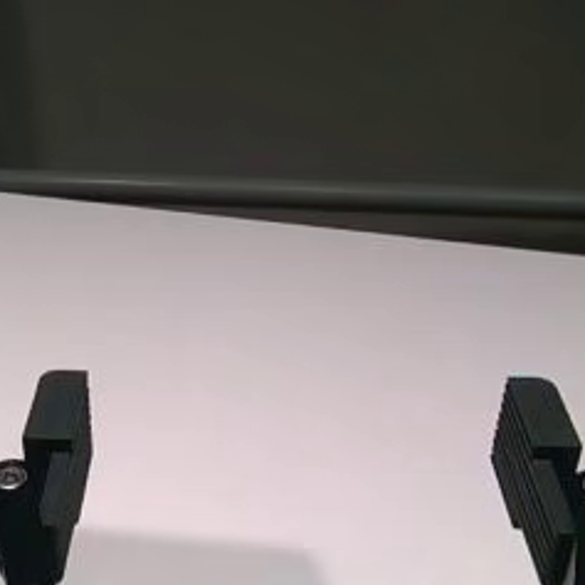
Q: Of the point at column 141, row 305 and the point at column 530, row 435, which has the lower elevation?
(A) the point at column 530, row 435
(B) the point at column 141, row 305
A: (B) the point at column 141, row 305
